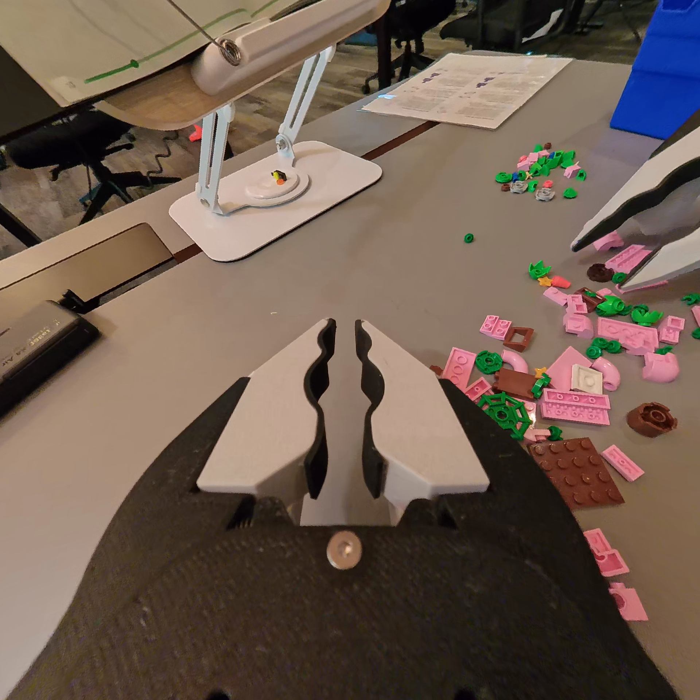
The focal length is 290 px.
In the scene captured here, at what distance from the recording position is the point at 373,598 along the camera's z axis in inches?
1.76

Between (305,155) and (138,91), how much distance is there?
0.913ft

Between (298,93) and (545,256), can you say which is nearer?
(545,256)

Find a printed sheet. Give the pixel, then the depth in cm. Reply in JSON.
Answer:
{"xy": [469, 86], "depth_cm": 46.6}

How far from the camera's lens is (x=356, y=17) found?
23.7 centimetres

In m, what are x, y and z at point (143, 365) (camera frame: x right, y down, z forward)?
(-0.160, 0.012, 0.228)

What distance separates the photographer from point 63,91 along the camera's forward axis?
127 millimetres

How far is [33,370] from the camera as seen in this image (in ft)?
0.721

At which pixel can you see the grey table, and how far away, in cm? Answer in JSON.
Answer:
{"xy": [265, 341], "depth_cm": 22.8}

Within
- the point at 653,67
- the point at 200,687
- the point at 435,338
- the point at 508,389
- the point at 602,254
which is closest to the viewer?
the point at 200,687

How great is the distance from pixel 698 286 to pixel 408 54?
300.7 centimetres

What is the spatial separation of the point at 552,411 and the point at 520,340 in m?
0.054

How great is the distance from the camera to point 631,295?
21.1 centimetres

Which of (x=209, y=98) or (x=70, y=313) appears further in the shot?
(x=70, y=313)

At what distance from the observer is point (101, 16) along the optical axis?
13.3 cm

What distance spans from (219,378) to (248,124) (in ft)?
9.945

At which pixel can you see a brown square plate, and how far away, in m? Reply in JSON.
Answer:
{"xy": [576, 473], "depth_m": 0.150}

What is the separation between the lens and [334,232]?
29.6 cm

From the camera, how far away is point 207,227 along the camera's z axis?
322 millimetres

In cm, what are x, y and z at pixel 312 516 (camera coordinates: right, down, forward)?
(-2.0, 8.9, 15.6)

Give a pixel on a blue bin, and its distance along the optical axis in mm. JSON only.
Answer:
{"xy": [662, 75], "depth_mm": 289}
